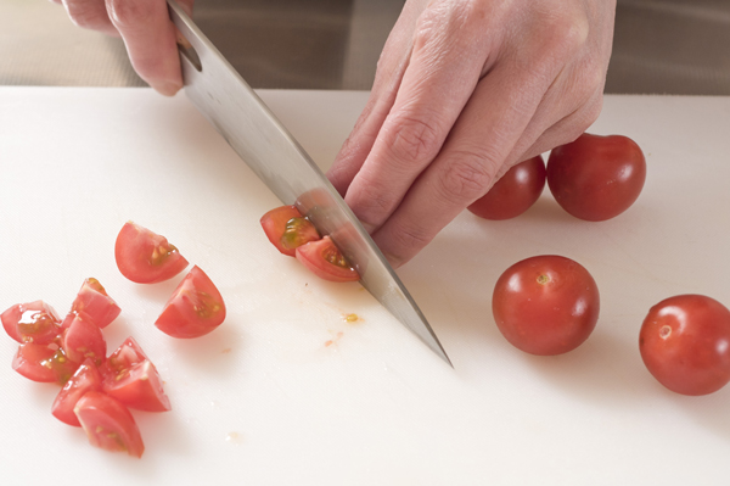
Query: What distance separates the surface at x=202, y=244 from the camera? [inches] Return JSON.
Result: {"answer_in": 16.8}
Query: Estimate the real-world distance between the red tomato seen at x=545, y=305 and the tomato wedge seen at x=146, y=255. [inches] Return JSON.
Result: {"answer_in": 6.2}
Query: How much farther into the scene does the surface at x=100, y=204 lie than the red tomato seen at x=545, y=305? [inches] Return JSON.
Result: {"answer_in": 2.7}
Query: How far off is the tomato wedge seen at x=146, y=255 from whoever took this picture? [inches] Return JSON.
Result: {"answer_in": 15.8}
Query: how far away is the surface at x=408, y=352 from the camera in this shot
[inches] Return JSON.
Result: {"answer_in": 15.2}
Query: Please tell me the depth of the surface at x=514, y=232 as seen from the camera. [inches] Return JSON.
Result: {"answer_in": 17.3}
